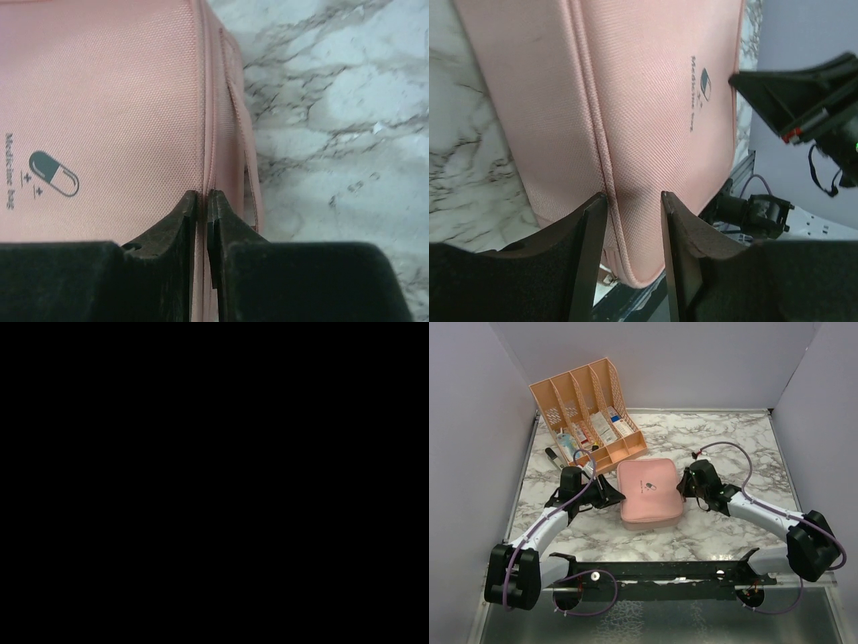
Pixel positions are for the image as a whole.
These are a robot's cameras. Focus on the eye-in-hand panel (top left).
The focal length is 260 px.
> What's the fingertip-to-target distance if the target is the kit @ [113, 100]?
8cm.
